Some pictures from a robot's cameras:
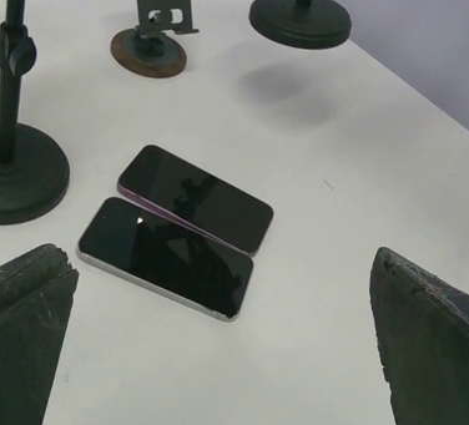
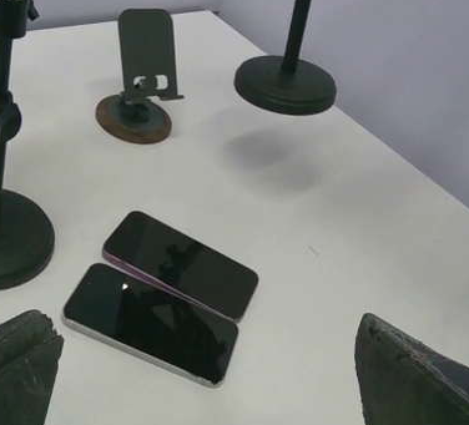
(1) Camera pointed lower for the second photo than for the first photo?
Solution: no
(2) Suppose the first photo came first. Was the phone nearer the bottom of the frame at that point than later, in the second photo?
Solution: no
